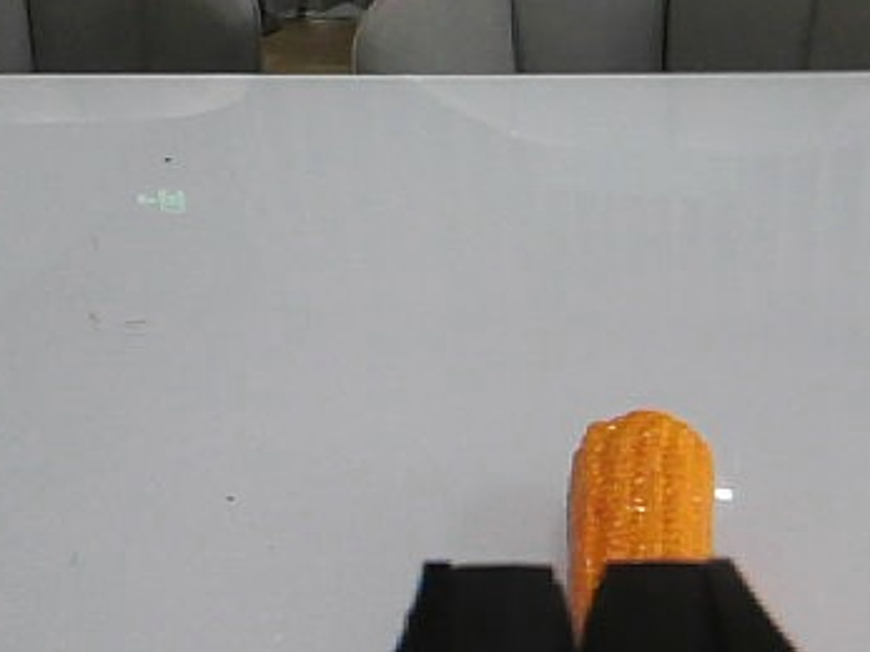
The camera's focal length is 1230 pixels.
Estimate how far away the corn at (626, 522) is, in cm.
36.2
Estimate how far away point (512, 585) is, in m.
0.114
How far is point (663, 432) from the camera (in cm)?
39.1
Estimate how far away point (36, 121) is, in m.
0.821
